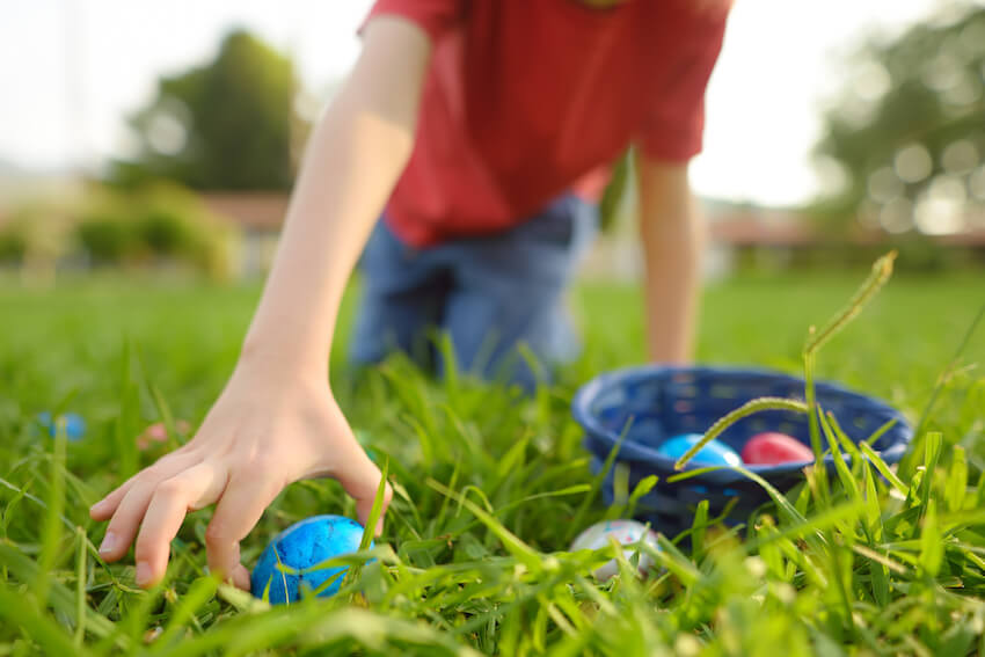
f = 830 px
The width across the blue easter egg @ [305, 559] works out to four centimetres.
Of the pair the blue plastic basket and the blue easter egg @ [305, 559], the one farther out is the blue plastic basket.
The distance from the camera to the white speckled egg @ [621, 538] is thirty-nine centimetres.
The estimate for the length of the blue plastic basket is twenty-two centimetres.
The overall length of the blue easter egg @ [305, 559] works out to six centimetres.
